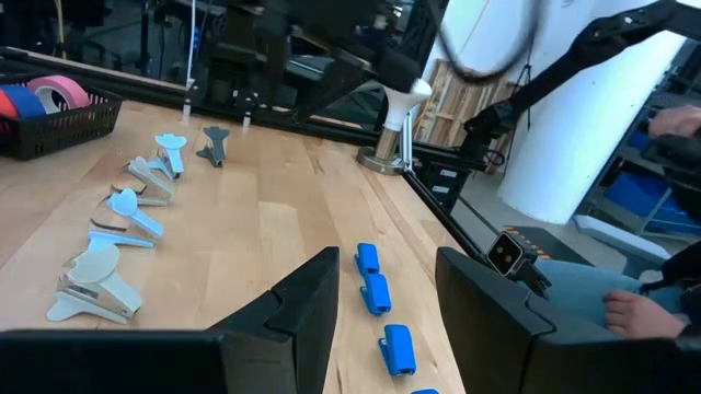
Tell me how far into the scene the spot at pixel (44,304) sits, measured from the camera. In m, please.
0.250 m
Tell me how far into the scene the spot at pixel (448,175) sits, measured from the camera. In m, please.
0.944 m
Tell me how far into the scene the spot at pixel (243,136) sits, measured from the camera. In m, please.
0.652 m
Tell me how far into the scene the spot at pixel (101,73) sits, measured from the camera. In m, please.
0.661 m
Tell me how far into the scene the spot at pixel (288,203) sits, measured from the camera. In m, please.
0.488 m
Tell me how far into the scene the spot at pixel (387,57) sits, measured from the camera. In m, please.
0.305 m
